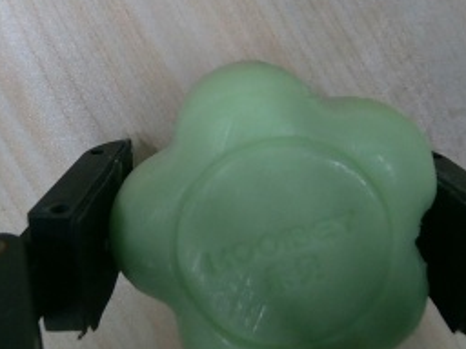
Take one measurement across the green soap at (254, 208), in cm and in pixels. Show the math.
Real size: about 5.6 cm
Opposite edges: (113, 208), (426, 208)
Size in pixels = 426 - 113 = 313 px
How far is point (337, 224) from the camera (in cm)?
6.4
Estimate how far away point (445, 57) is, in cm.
10.1
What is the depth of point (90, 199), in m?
0.071
